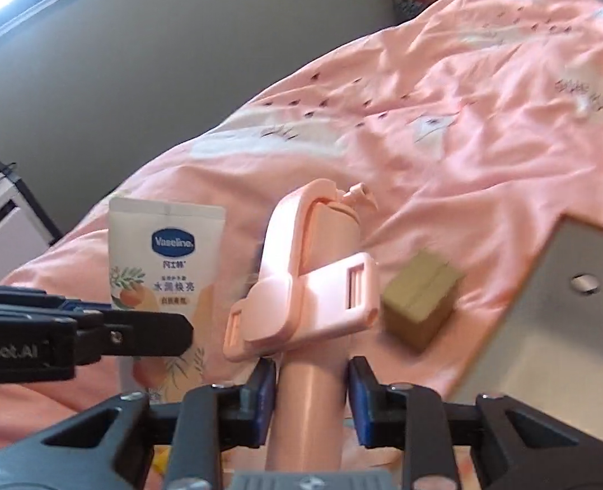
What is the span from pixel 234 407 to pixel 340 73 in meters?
0.677

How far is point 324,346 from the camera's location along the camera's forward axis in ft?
0.407

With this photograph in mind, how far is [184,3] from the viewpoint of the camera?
1313 millimetres

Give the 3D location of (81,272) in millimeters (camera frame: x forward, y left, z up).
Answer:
(339, 197, -23)

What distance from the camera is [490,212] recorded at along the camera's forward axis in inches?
14.82

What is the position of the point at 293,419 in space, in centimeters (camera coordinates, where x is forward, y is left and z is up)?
(11.1, 0.2, -4.9)

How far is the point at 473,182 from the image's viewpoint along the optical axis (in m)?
0.428

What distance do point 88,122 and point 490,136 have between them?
1.282 meters

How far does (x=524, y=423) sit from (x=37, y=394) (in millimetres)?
342

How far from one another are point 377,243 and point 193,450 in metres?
0.363

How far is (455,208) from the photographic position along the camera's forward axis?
388 millimetres

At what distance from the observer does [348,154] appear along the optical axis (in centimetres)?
48.8

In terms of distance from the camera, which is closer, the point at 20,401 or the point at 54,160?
the point at 20,401

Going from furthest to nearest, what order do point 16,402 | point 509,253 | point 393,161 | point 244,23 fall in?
1. point 244,23
2. point 393,161
3. point 509,253
4. point 16,402

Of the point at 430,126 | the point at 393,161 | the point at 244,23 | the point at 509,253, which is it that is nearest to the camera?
the point at 509,253

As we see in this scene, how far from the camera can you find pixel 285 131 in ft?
1.734

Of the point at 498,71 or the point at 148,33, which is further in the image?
the point at 148,33

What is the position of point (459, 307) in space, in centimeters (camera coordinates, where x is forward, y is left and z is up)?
(35.3, -14.1, -5.5)

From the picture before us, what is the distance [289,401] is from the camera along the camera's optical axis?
0.115m

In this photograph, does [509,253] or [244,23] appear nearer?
[509,253]

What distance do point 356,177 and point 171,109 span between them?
123.7 cm

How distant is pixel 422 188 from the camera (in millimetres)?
432

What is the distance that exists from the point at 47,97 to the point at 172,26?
1.675ft
